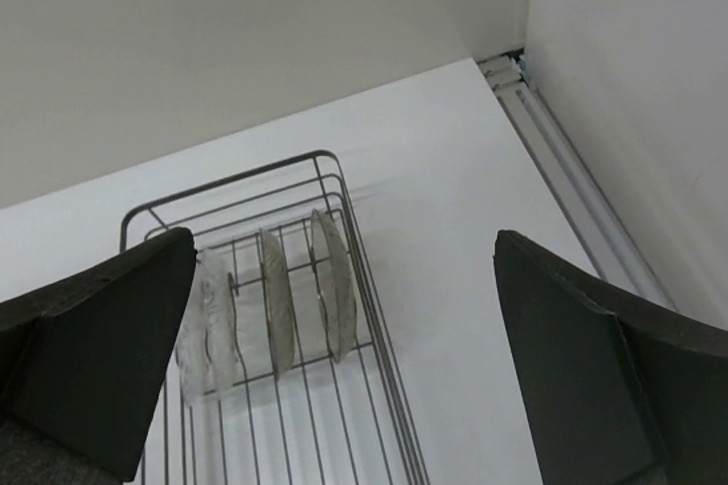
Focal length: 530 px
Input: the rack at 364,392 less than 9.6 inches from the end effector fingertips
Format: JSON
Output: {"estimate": false}
